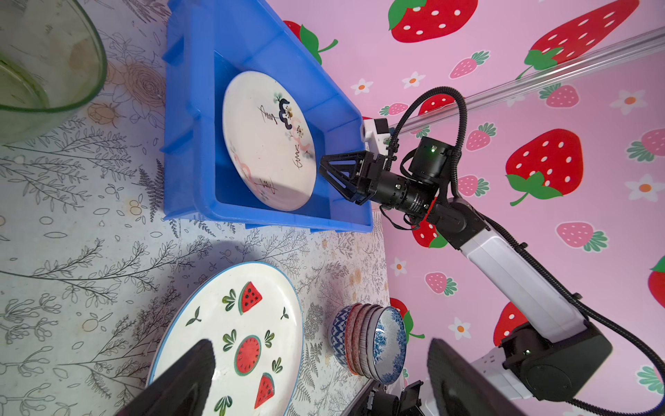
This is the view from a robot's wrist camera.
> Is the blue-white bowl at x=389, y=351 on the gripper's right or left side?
right
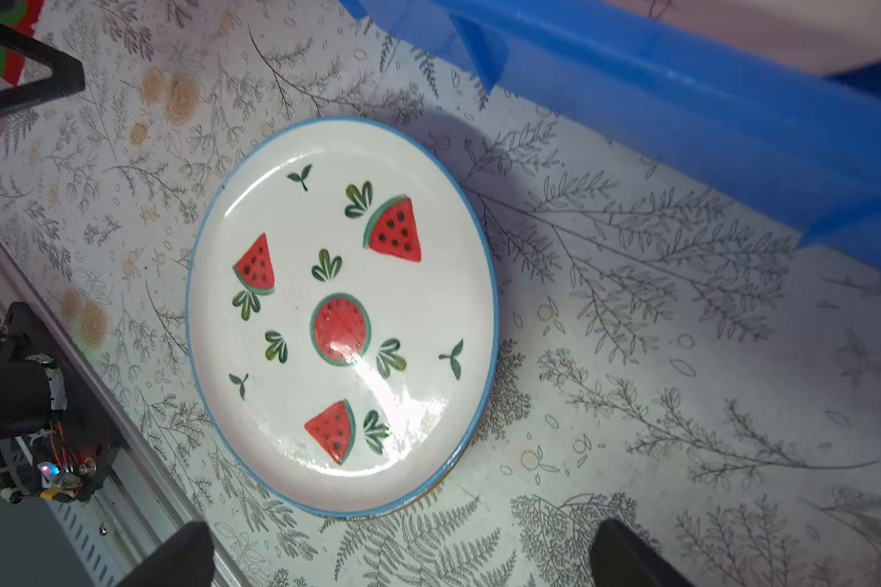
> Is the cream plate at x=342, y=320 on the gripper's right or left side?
left
